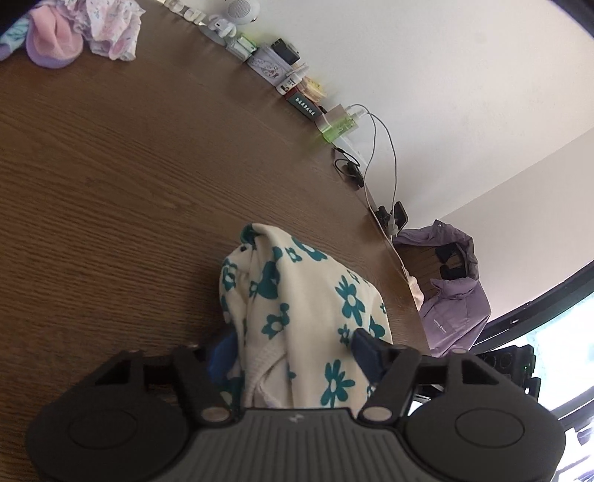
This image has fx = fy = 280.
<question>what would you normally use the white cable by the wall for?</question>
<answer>carrying power or data to a device</answer>
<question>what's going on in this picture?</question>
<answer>a black gripper is at a folded white cloth with teal flowers on a brown wooden surface, with clutter along the wall and some fabric items in the corner.</answer>
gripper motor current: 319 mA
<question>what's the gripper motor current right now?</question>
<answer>319 mA</answer>
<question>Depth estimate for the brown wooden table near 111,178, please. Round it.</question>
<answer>0.14 m</answer>
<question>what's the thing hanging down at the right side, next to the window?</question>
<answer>a purple jacket</answer>
